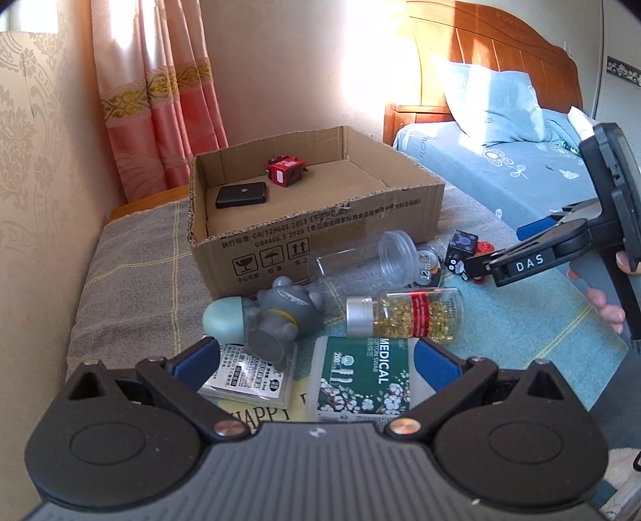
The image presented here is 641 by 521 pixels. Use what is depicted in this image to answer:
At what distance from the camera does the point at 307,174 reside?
0.45 m

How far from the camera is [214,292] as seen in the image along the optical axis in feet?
0.84

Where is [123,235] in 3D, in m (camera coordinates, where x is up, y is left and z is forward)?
(0.046, 0.275, 0.360)

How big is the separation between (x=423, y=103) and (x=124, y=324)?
1.23 meters

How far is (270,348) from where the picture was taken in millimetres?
202

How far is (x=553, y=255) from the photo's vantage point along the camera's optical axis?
0.507 feet

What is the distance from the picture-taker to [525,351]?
0.21 meters

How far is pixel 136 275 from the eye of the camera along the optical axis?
0.986ft

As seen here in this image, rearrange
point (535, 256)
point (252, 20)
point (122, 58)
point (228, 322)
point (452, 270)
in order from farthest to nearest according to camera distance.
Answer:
1. point (252, 20)
2. point (122, 58)
3. point (452, 270)
4. point (228, 322)
5. point (535, 256)

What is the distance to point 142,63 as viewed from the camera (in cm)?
37.4

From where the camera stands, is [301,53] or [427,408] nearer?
[427,408]

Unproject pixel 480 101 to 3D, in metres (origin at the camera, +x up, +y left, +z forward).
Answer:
(0.668, -0.659, 0.928)

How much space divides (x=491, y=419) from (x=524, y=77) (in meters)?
1.73

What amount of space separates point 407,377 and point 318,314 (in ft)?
0.28

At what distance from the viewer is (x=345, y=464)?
0.158 feet

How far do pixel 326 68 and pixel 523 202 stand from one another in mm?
886

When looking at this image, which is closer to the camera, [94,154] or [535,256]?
[535,256]

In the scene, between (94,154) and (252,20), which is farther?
(252,20)

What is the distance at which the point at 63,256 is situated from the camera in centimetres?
28.0

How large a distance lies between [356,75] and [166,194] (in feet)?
3.29

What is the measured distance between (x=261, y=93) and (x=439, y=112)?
72.6 centimetres

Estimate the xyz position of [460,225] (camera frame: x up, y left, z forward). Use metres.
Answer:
(0.055, -0.186, 0.354)

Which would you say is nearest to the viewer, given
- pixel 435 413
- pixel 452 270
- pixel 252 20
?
pixel 435 413
